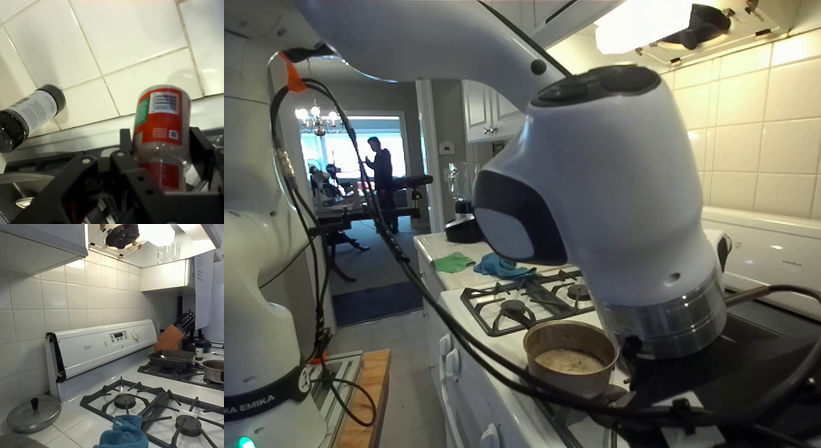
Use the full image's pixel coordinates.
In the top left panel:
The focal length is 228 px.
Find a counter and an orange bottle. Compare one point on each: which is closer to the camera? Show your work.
Counter: pixel (130, 34), depth: about 26.0 cm
Orange bottle: pixel (162, 124), depth: about 14.6 cm
Depths: 14.6 < 26.0
Closer to the camera: orange bottle
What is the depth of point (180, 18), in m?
0.235
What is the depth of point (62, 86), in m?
0.327
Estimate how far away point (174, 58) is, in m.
0.256
